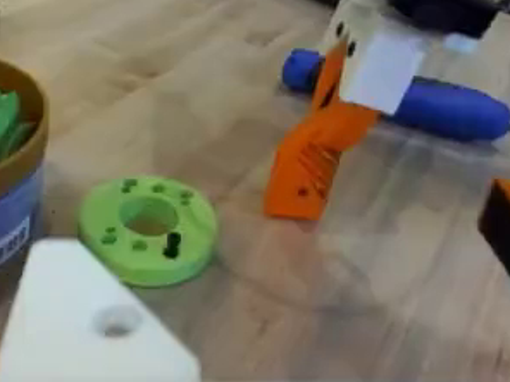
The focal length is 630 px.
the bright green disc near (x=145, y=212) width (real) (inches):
3.3
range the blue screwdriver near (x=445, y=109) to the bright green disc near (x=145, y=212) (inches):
11.7
